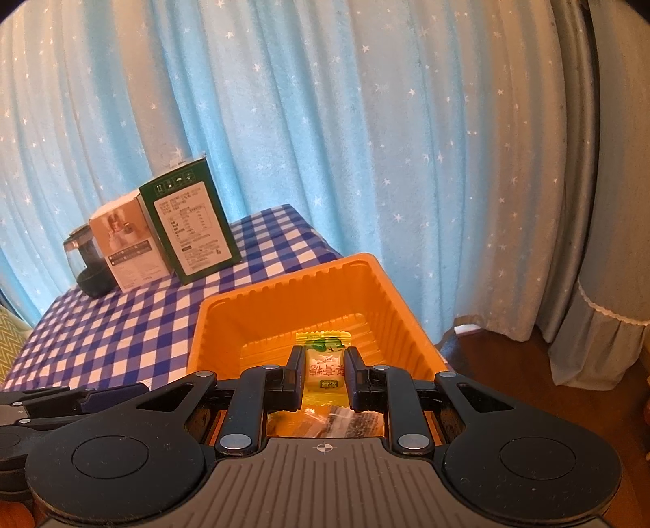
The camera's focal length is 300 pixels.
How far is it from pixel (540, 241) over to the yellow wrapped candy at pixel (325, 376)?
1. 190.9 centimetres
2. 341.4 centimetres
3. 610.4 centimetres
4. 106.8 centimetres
4

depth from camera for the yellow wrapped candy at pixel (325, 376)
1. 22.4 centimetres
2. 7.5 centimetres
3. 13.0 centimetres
3

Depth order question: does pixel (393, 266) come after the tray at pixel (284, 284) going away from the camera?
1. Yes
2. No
1

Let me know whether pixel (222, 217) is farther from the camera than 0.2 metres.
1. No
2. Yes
2

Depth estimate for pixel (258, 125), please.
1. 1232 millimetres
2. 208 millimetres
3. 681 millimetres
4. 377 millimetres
3

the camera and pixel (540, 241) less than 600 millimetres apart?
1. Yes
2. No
2

